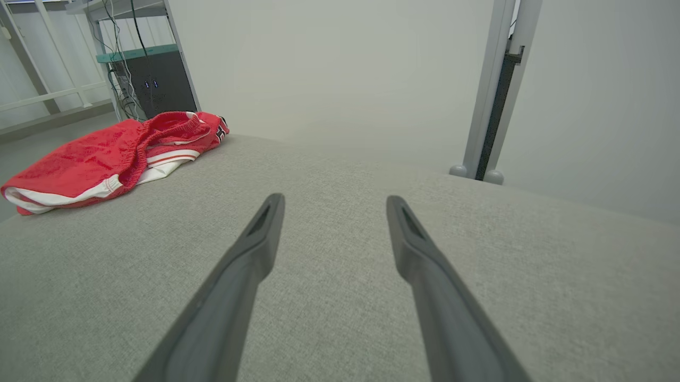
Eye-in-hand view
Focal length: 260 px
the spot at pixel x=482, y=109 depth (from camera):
0.549 m
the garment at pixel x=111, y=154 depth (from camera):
0.404 m
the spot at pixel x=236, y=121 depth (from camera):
0.975 m
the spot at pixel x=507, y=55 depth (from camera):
0.492 m
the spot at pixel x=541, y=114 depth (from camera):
0.498 m
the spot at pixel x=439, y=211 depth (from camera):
0.280 m
